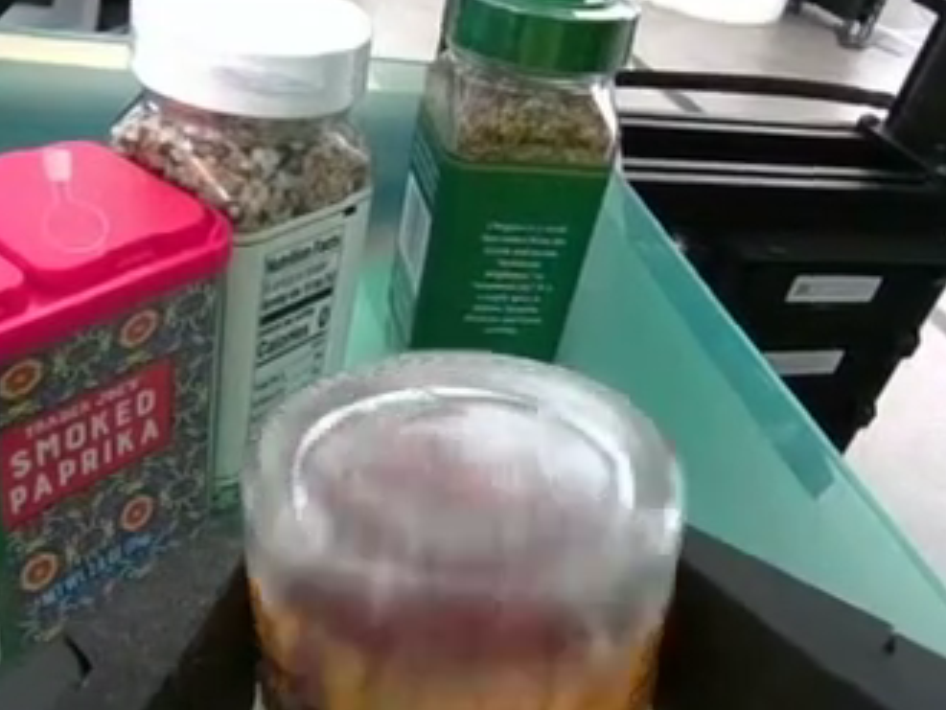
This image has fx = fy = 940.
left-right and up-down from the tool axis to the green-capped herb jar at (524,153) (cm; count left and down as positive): (-3, -3)
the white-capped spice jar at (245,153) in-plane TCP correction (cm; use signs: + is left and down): (3, -4)
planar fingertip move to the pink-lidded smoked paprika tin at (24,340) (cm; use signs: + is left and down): (6, -2)
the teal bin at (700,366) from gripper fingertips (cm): 11
